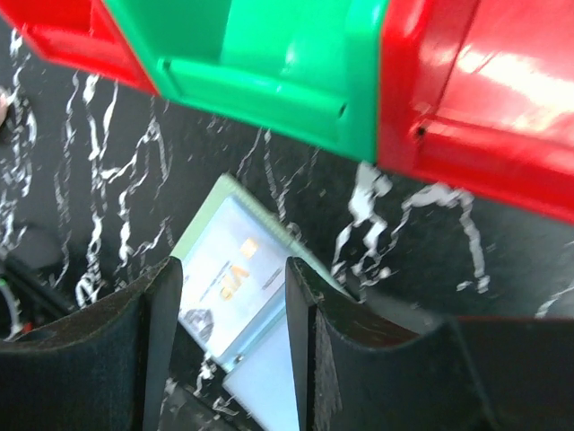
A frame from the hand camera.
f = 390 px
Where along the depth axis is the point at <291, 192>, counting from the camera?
21.6 centimeters
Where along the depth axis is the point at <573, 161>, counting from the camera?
12.4 centimeters
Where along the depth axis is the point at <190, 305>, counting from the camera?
24.8 centimeters
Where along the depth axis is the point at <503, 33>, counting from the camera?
16.1 centimeters
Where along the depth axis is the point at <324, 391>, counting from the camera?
7.1 centimeters
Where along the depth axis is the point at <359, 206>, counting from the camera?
20.0 centimeters
